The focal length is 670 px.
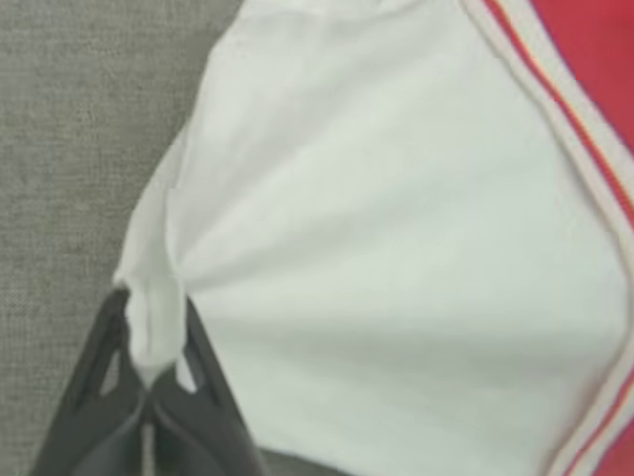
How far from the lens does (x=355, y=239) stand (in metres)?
0.16

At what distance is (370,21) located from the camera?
0.616 feet

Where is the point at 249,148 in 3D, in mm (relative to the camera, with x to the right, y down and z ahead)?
(-16, -21, 157)

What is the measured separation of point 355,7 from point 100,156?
0.257 feet

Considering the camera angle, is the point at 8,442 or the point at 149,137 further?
the point at 149,137

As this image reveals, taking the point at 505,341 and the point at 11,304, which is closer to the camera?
the point at 11,304

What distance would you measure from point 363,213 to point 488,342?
4.4 centimetres

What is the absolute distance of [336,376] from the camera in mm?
168

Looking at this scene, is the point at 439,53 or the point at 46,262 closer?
the point at 46,262

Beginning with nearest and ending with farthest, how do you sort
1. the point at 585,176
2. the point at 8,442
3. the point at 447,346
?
1. the point at 8,442
2. the point at 447,346
3. the point at 585,176

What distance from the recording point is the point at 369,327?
0.16 meters

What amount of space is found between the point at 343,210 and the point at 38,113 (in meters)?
0.09

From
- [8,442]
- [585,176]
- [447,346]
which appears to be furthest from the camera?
[585,176]

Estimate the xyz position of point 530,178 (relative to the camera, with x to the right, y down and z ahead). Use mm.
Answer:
(51, -15, 188)

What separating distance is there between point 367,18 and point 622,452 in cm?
13.0

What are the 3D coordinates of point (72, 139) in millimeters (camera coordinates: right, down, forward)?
(-65, -28, 171)

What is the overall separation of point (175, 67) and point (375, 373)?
0.10 m

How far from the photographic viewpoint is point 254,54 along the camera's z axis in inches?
6.52

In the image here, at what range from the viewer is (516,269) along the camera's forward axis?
0.18 m

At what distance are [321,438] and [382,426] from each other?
0.02m

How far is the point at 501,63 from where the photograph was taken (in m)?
0.20

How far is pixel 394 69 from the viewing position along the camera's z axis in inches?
7.19

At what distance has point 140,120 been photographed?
0.18 metres
